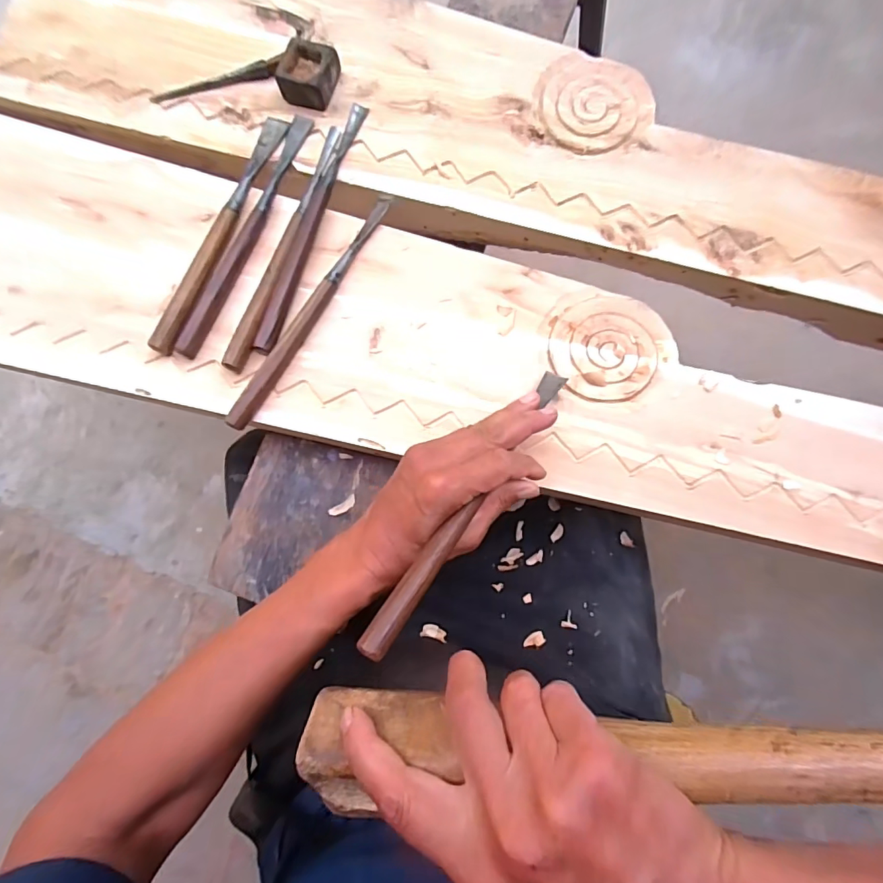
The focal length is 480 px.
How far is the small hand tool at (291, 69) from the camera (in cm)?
46.5
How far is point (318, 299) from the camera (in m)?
0.42
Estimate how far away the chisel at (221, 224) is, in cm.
44.5
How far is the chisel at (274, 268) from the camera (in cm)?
44.1
